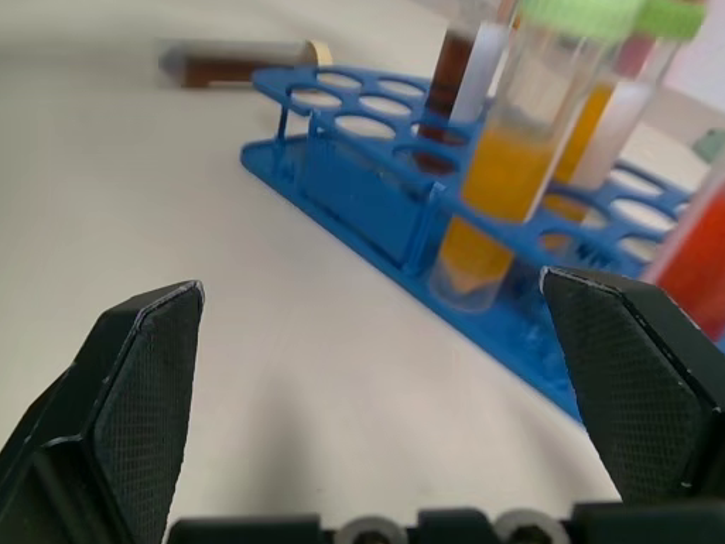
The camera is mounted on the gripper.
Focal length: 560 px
(1) between the spot at (x=383, y=461) and the spot at (x=499, y=336) which is further from camera
Solution: spot at (x=499, y=336)
(2) Verify: the spot at (x=577, y=147) has smaller depth from the camera than the spot at (x=106, y=475). (yes/no)
Solution: no
(3) If I'm looking through this camera, how far away is the spot at (x=505, y=287)? Give it in mm.
Solution: 238
(4) Determine whether the spot at (x=642, y=491) is positioned farther from the camera than the spot at (x=688, y=209). (yes/no)
Solution: no
(5) Estimate the true distance between the spot at (x=106, y=475) and the spot at (x=577, y=147). Give it in mm.
Solution: 225
(6) How long would a straight line from the spot at (x=505, y=287) to the spot at (x=642, y=491) be? Give it in mm.
Solution: 166
(7) how far is it the spot at (x=383, y=461) to the spot at (x=688, y=209)
Give it in mm.
Solution: 113
